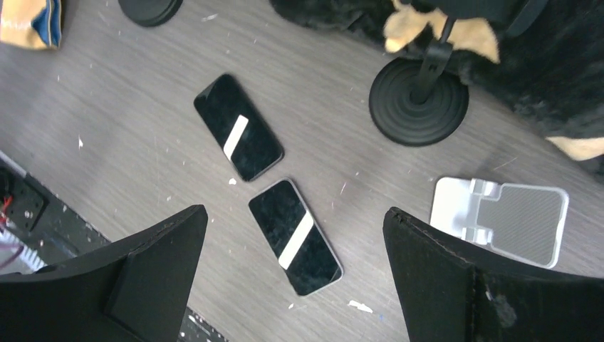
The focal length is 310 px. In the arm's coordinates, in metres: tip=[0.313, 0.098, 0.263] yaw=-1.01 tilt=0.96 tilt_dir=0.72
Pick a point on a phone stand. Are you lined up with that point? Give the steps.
Phone stand: at (418, 95)
Where the gripper would land, going straight down: (339, 202)
Error right in the picture ~ 0.091 m
Error up in the picture ~ 0.115 m
Picture right, in the arm's axes = (cos(yaw), sin(yaw)) = (cos(-1.01), sin(-1.01)) = (0.532, -0.847)
Picture up, in the arm's axes = (-sin(yaw), cos(yaw)) = (0.847, 0.532)
Move = error right * picture right + error up * picture up = 0.091 * (0.532, -0.847) + 0.115 * (0.847, 0.532) = (0.146, -0.016) m
Target = tip + move = (0.313, 0.098) + (0.146, -0.016) = (0.459, 0.082) m
Length of the move = sqrt(0.146**2 + (-0.016)**2) = 0.147 m
Lined up (within 0.02 m)? 0.147 >= 0.02, so no
